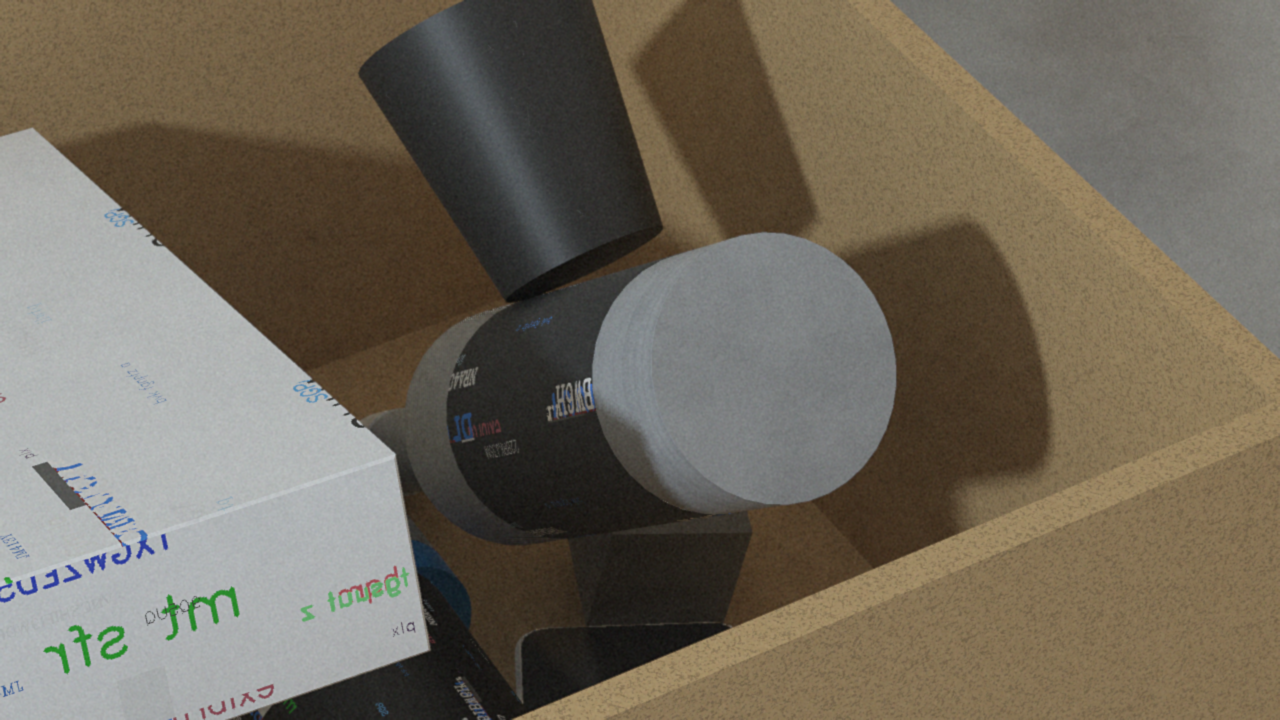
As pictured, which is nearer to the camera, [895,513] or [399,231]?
[895,513]

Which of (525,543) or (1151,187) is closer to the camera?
(525,543)

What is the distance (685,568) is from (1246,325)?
26.5 cm

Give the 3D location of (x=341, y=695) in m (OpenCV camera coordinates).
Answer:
(-0.088, 0.099, 1.202)

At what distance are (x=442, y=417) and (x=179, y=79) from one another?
17.0cm

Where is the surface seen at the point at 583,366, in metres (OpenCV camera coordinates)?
(-0.016, 0.002, 1.158)

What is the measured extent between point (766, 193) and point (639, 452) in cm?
23.1

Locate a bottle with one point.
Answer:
(650, 396)

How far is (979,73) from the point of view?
1594mm

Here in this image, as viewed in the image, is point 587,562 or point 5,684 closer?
point 5,684

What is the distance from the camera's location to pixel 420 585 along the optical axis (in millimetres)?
1247

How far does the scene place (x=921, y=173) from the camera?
4.099 feet

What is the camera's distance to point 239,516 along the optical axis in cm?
101.4

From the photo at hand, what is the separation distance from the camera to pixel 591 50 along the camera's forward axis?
123.0 centimetres

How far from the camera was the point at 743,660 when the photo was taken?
103.6 centimetres

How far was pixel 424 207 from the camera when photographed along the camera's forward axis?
4.719ft

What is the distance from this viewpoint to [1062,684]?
111.6cm

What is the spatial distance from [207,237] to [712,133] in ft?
0.580
